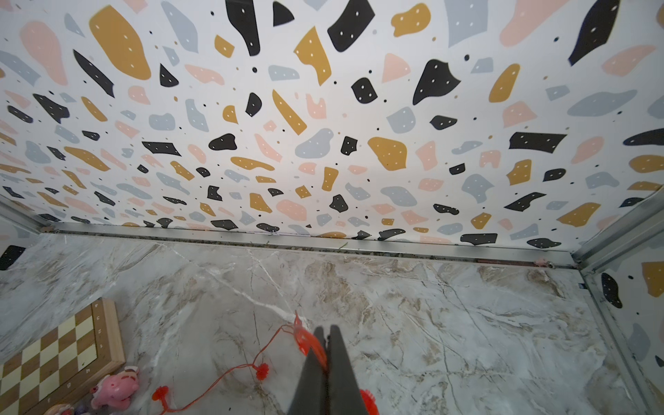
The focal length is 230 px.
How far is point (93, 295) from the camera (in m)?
0.451
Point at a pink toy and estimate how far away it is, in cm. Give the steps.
Location: (114, 389)
Edges: (92, 388), (138, 388)
Size in the image = 138 - 92 = 46 px
True size: about 6.5 cm
Distance from the camera = focal length * true size / size in the image = 230 * 6.5 / 46 = 32.5 cm
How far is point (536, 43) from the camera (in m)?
0.200
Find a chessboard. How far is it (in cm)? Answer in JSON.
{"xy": [52, 374], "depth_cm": 34.8}
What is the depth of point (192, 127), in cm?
32.1
